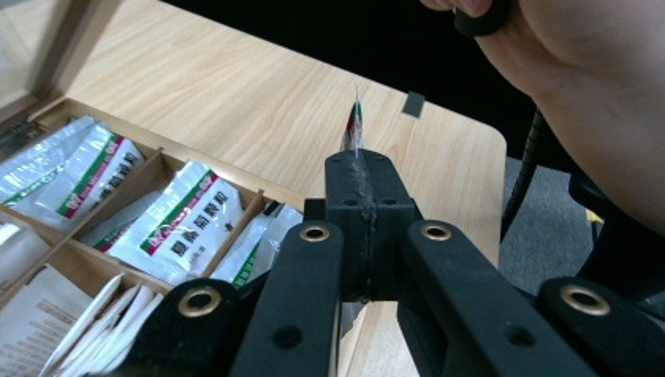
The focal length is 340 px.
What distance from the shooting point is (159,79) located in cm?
36.3

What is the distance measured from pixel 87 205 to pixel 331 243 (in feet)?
0.555

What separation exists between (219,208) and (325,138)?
178 mm

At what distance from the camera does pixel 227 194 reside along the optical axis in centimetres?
20.0

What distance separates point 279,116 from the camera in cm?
36.1

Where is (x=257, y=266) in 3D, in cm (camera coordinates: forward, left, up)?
(17.8, 3.9, -4.1)

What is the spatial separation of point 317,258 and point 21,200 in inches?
7.63

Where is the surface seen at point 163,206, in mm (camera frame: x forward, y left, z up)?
(181, 90, -10)

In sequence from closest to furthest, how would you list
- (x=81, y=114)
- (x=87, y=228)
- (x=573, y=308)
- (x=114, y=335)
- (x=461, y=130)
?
1. (x=573, y=308)
2. (x=114, y=335)
3. (x=87, y=228)
4. (x=81, y=114)
5. (x=461, y=130)

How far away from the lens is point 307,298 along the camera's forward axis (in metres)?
0.059

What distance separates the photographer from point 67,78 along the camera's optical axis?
18.8 centimetres

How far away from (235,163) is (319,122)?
10.3 cm

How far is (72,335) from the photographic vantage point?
0.505 feet

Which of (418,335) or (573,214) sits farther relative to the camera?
(573,214)

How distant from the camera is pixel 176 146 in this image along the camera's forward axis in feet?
0.698

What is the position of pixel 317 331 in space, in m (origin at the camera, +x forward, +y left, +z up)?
(0.052, 0.002, -0.022)

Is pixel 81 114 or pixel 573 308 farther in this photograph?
pixel 81 114

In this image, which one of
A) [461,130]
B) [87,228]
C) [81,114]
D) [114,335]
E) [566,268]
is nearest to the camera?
[114,335]

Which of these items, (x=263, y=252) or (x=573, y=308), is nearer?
(x=573, y=308)

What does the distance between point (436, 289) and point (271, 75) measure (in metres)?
0.383

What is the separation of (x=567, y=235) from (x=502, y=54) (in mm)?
1265

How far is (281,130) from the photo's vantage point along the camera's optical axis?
0.348 metres

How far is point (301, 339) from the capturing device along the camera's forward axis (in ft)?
0.169
